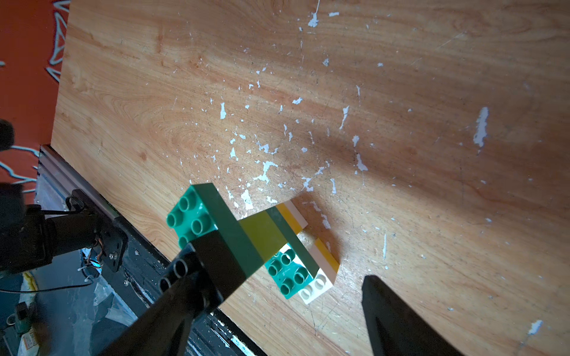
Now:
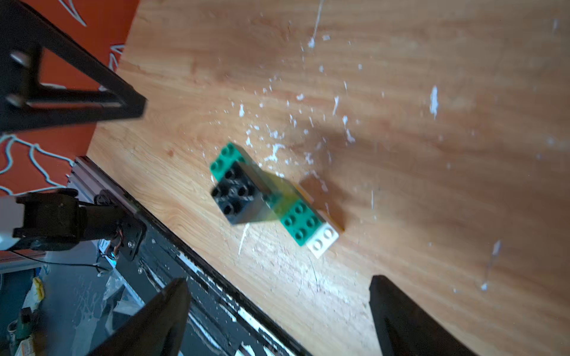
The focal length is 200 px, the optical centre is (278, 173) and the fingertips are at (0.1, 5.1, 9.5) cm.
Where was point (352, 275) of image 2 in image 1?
[354, 326]
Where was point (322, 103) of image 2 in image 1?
[327, 112]
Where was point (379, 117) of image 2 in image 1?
[402, 141]
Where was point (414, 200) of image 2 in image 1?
[438, 256]
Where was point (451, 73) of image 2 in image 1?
[513, 89]
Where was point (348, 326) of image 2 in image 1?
out of view
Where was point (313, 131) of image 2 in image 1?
[313, 150]
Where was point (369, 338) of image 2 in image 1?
out of view
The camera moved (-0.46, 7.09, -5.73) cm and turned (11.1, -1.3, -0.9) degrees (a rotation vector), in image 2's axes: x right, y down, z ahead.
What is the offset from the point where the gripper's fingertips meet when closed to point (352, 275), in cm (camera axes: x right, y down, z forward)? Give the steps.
Same point in image 1: (354, 326)
Lens distortion: small
With the camera's turn undone = (354, 326) rotated by (-11.1, 1.3, 0.9) degrees = (372, 403)
Disparity in y = 403 − 275 = 128 px
Pixels from centre = 403 − 173 = 230 px
Depth = (focal length × move down − pixels from centre × move ahead) / disparity = (200 × 7.09 − 230 × (-5.73)) / 128 = (1418 − (-1317.9)) / 128 = 2735.9 / 128 = 21.4 cm
Right of the camera ≈ 7.9 cm
Down from the camera ≈ 10.2 cm
From the fingertips = (right, down, depth) − fingertips = (7.9, 10.2, 21.4) − (0.1, 5.1, 9.5) = (7.8, 5.1, 11.9) cm
Between the fingers? no
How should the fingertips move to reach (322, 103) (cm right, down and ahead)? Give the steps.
Same point in image 1: (327, 112)
Lens distortion: small
With the camera's turn undone = (327, 112) rotated by (-11.1, 1.3, 0.9) degrees = (330, 153)
Disparity in y = 153 − 103 = 50 px
Pixels from centre = 153 − 173 = -20 px
Depth = (focal length × move down − pixels from centre × move ahead) / disparity = (200 × 7.09 − (-20) × (-5.73)) / 50 = (1418 − 114.6) / 50 = 1303.4 / 50 = 26.1 cm
Right of the camera ≈ 5.7 cm
Down from the camera ≈ -8.6 cm
From the fingertips = (right, down, depth) − fingertips = (5.7, -8.6, 26.1) − (0.1, 5.1, 9.5) = (5.6, -13.7, 16.6) cm
Between the fingers? no
